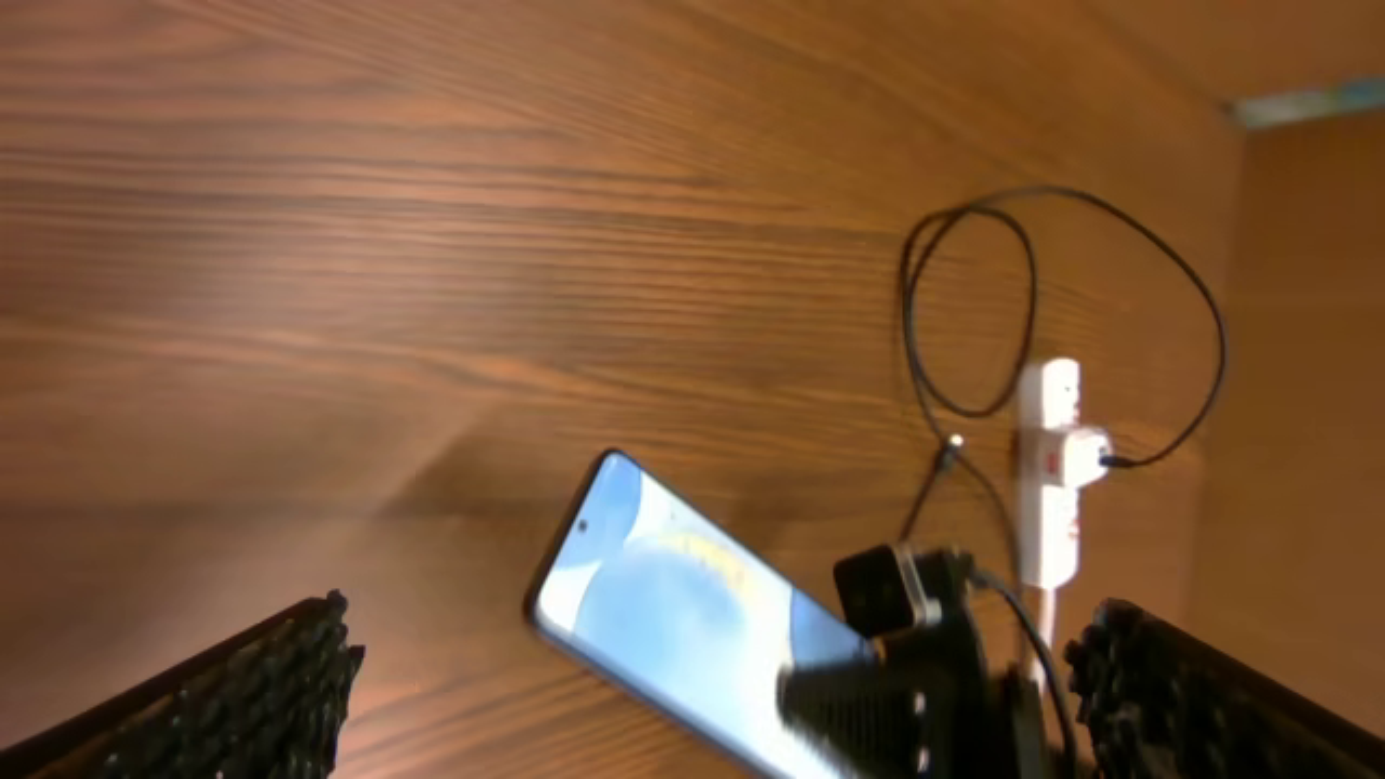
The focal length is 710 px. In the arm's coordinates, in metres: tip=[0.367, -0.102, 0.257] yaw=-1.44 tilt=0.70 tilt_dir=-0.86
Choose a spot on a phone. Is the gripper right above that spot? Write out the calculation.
Phone: pixel (656, 602)
Going straight down, the gripper lands at: (340, 414)
Error right in the image ~ 0.077 m
Error up in the image ~ -0.054 m
Image right, in the arm's axes = (cos(yaw), sin(yaw)) = (cos(-1.44), sin(-1.44)) = (0.130, -0.991)
Image up, in the arm's axes = (-sin(yaw), cos(yaw)) = (0.991, 0.130)
Move = error right * image right + error up * image up = 0.077 * (0.130, -0.991) + (-0.054) * (0.991, 0.130) = (-0.044, -0.083) m
Goal = tip + move = (0.367, -0.102) + (-0.044, -0.083) = (0.323, -0.185) m
Distance to move = sqrt((-0.044)**2 + (-0.083)**2) = 0.094 m
Lined up (within 0.02 m)? 0.094 >= 0.02, so no
